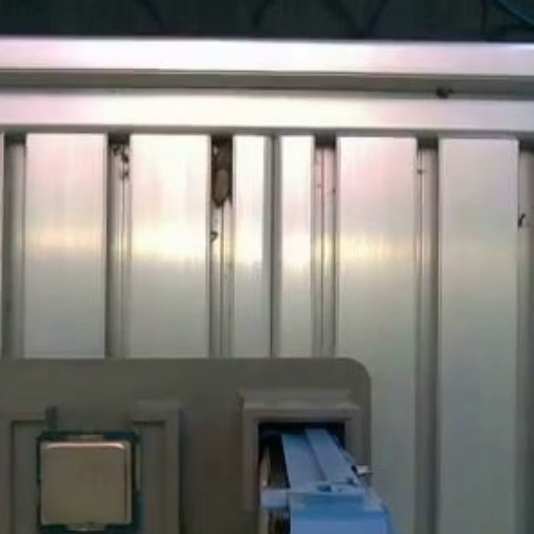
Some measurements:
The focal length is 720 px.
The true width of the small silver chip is 3.3 cm.
